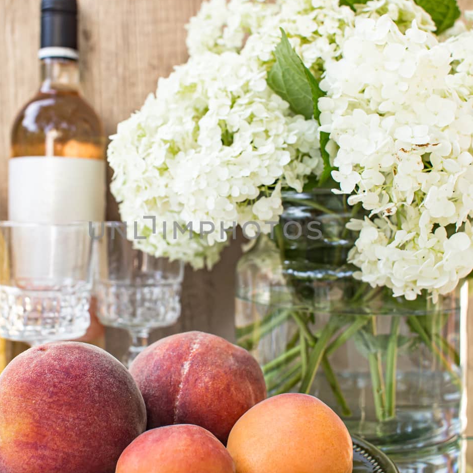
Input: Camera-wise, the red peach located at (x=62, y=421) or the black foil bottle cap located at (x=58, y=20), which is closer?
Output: red peach
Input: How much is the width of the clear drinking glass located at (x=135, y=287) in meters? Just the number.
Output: 0.070
